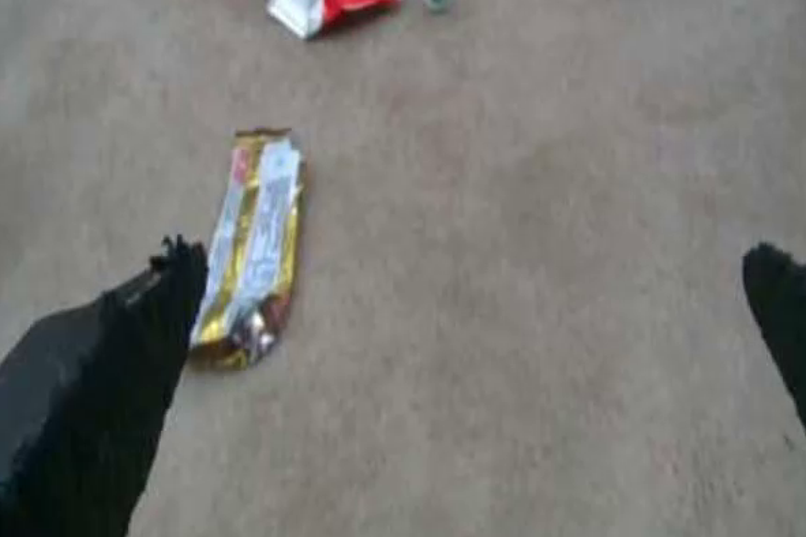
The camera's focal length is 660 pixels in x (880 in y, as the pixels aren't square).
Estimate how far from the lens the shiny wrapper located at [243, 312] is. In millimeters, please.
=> The shiny wrapper located at [243, 312] sits about 452 mm away.
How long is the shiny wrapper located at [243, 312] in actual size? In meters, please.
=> Best guess, 0.181 m.
